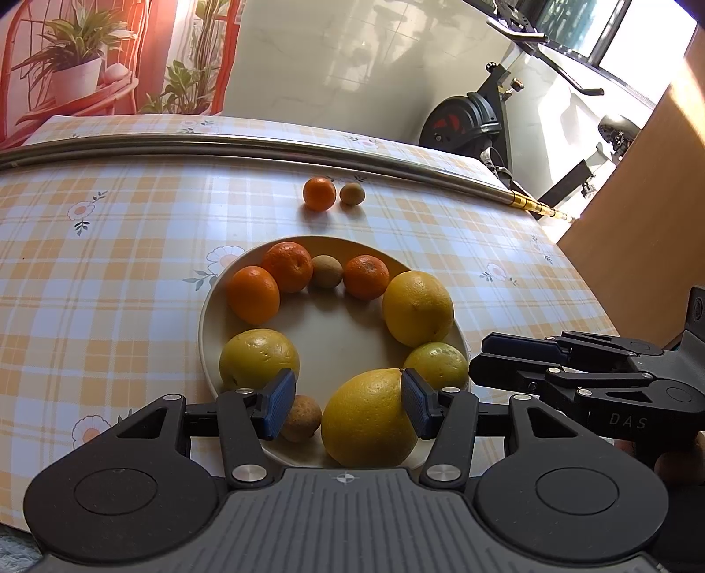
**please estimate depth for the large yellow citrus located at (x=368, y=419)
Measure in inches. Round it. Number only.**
6

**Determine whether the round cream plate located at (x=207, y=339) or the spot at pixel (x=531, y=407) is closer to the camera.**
spot at pixel (x=531, y=407)

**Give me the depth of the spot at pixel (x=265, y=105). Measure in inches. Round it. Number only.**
49

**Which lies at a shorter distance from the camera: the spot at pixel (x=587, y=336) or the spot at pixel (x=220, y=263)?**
spot at pixel (x=587, y=336)

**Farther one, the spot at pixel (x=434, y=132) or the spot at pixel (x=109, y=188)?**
spot at pixel (x=434, y=132)

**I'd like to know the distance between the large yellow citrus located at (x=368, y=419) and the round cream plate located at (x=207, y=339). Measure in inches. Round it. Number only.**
4

